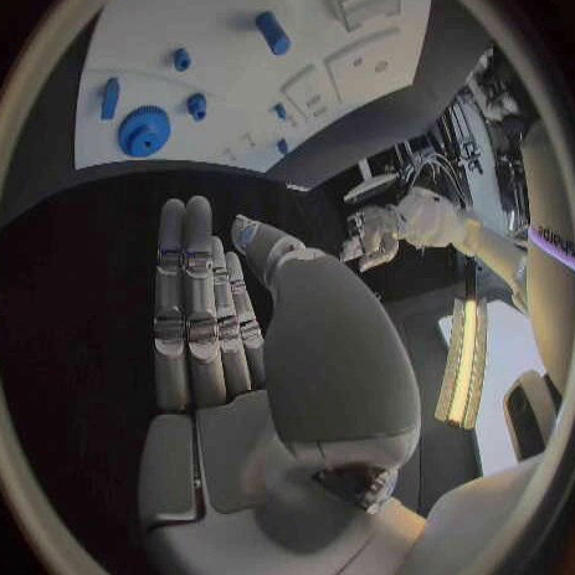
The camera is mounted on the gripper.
The scene depth at the spot at pixel (291, 155) is 37.6 cm.
The range from the camera to the spot at pixel (185, 118) is 14.0 cm.
The distance of the spot at pixel (350, 143) from the spot at pixel (185, 118) is about 45.9 cm.
The spot at pixel (344, 139) and the spot at pixel (271, 108) sit about 28.4 cm from each other.
As for the spot at pixel (396, 167) and the spot at pixel (350, 143), the farther away is the spot at pixel (396, 167).
